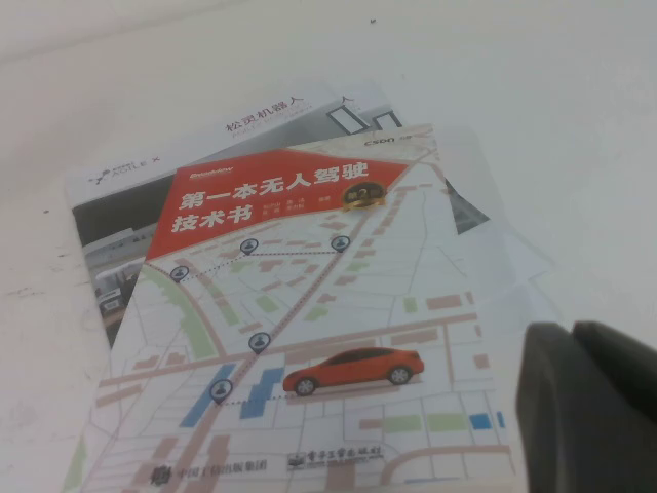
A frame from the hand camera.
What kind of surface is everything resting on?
A plain, whitish flat surface

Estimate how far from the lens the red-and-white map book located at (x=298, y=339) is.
Approx. 28.3 centimetres

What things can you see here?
I can see a book with a map and a car on its cover, another printed booklet beneath it, and a dark object at the lower right edge.

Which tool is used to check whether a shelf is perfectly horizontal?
A spirit level

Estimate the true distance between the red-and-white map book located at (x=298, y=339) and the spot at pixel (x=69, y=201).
Approx. 26.5 centimetres

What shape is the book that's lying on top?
The book on top is rectangular.

